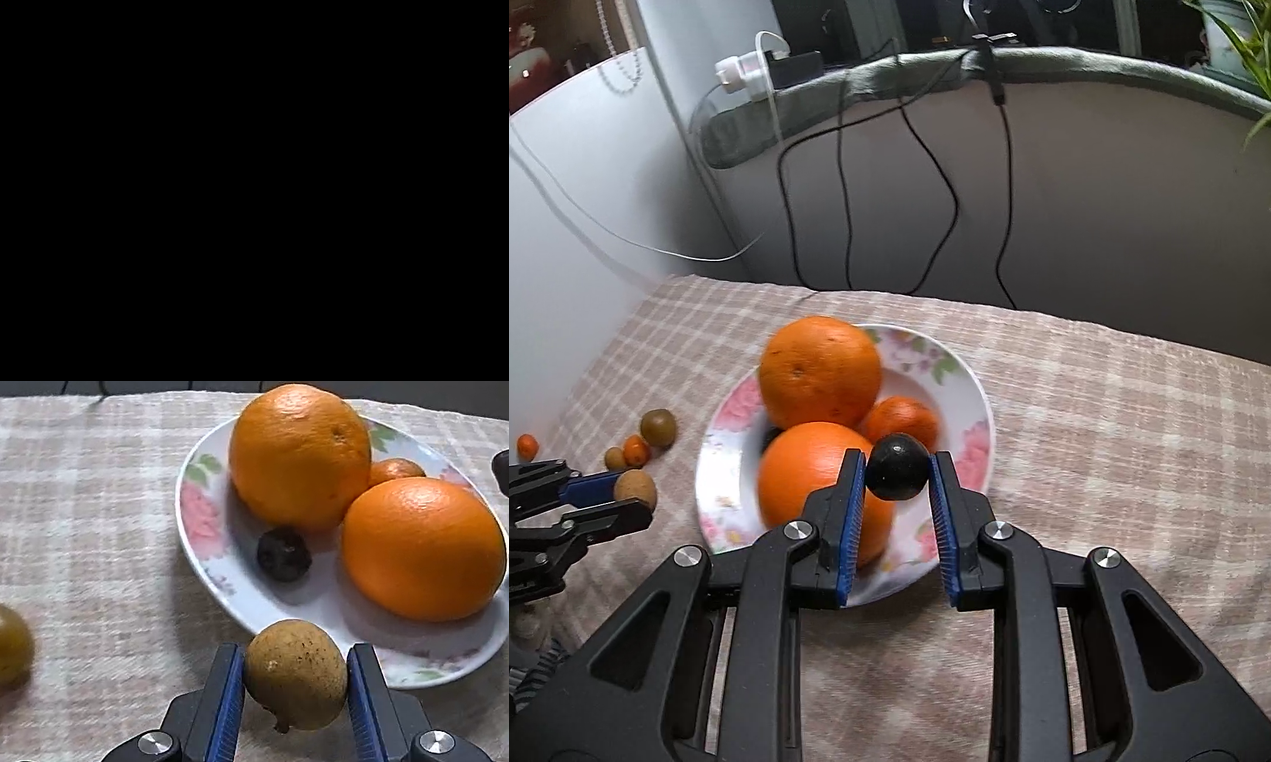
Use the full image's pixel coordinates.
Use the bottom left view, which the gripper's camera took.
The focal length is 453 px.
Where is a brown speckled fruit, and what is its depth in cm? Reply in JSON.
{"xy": [296, 669], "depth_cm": 10.6}
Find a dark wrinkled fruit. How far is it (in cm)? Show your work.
Position in the image: (284, 553)
Edges: (271, 529), (293, 582)
Apparent size = sqrt((293 - 271)^2 + (582 - 529)^2) = 57 px
Physical size: about 2.6 cm
Depth = focal length * physical size / apparent size = 453 * 2.6 / 57 = 20.7 cm
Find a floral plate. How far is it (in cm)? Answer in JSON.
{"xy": [202, 494], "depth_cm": 20.6}
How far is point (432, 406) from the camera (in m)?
0.560
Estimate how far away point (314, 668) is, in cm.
10.7
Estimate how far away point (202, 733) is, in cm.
8.2
